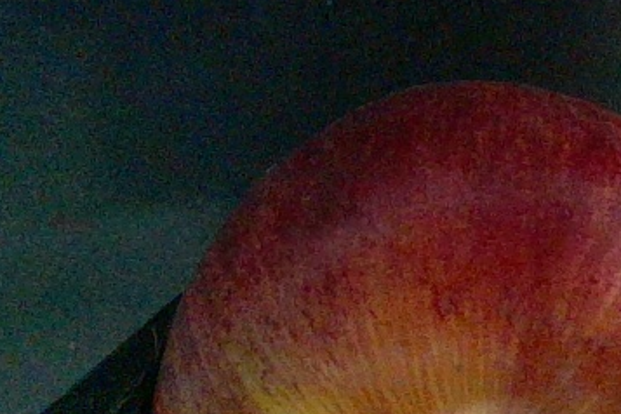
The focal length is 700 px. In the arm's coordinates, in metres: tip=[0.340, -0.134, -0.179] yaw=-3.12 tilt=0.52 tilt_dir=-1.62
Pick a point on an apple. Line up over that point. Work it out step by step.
Apple: at (494, 331)
Going straight down, the gripper lands at: (463, 322)
Error right in the picture ≈ -0.002 m
Error up in the picture ≈ 0.008 m
Picture right, in the arm's axes = (cos(yaw), sin(yaw)) = (cos(-3.12), sin(-3.12)) = (-1.000, -0.022)
Picture up, in the arm's axes = (-sin(yaw), cos(yaw)) = (0.022, -1.000)
Move = error right × picture right + error up × picture up = -0.002 × (-1.000, -0.022) + 0.008 × (0.022, -1.000) = (0.002, -0.008) m
Target = tip + move = (0.340, -0.134) + (0.002, -0.008) = (0.342, -0.142) m
Distance to move = √(0.002² + (-0.008)²) = 0.008 m
Lined up before the move (within 0.02 m)? 0.008 < 0.02, so yes
